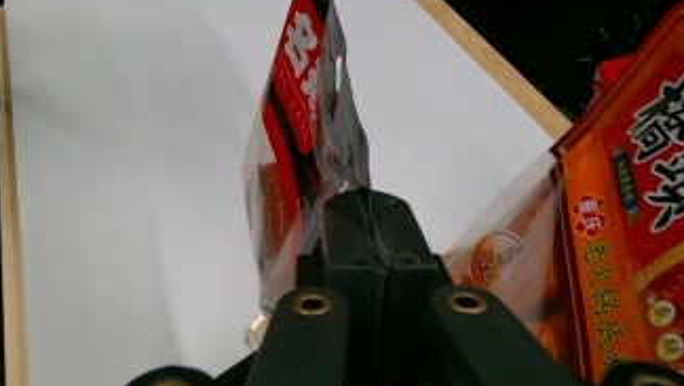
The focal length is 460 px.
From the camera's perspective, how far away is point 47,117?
0.39 metres

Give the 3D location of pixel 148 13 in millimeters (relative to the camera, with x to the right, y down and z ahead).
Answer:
(-222, -206, 516)

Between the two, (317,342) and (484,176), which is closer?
(317,342)

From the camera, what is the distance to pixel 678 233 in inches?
6.17

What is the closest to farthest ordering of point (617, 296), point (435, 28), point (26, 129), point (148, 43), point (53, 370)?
point (617, 296), point (53, 370), point (26, 129), point (148, 43), point (435, 28)

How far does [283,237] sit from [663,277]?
12.7 centimetres

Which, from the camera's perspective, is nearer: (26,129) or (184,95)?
(26,129)

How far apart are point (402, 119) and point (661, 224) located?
1.092 ft

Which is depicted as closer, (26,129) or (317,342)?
(317,342)

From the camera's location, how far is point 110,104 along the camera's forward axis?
415 millimetres

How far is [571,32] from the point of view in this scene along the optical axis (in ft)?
5.19

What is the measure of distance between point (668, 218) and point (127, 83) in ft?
1.44

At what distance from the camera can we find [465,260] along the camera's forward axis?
258 mm

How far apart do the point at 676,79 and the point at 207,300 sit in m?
0.28

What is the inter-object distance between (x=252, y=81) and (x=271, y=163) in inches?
13.20

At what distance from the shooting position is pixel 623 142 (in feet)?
0.67

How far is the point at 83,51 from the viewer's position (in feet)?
1.49

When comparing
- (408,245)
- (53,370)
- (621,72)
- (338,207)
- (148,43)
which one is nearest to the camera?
(408,245)

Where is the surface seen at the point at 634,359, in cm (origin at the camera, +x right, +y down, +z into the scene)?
(9.3, 5.3, 14.8)

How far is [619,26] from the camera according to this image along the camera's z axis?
1.67m

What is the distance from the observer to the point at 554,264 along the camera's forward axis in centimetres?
19.9

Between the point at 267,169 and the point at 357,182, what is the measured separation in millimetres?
56

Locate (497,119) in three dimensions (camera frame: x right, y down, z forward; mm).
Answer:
(170, -81, 513)
